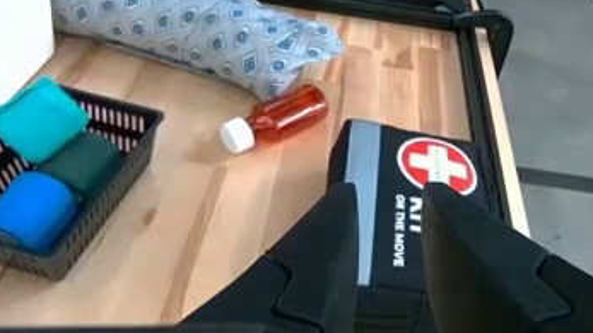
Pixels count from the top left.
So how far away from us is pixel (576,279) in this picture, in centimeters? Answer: 6.6
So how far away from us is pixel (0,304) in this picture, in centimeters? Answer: 40.6
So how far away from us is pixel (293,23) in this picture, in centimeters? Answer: 57.3
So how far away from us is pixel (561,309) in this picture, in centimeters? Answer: 6.0
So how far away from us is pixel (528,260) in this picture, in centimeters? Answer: 7.2
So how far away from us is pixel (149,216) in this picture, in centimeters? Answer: 46.7
